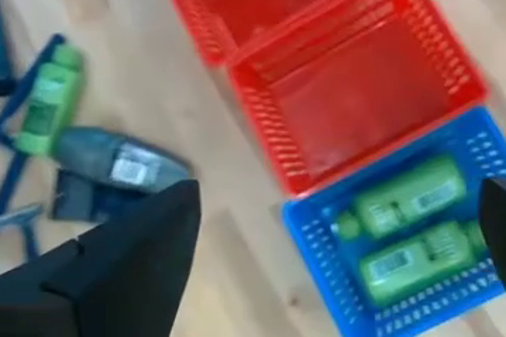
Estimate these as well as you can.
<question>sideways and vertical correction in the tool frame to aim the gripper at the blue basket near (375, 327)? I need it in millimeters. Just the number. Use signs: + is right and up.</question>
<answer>[38, -189]</answer>
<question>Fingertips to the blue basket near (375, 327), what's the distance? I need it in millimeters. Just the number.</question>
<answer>247</answer>
